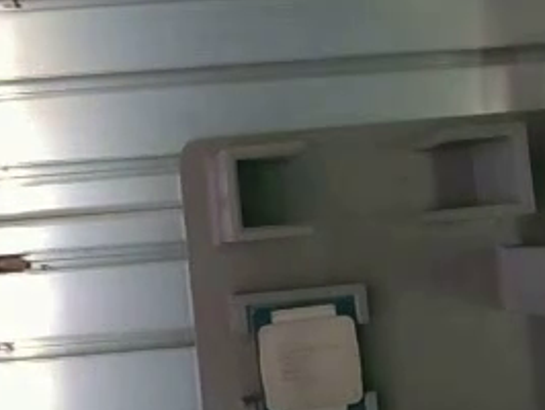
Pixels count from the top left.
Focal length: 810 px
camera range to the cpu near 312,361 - 36 cm
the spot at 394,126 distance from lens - 38 cm
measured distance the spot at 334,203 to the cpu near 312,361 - 7 cm
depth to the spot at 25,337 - 35 cm
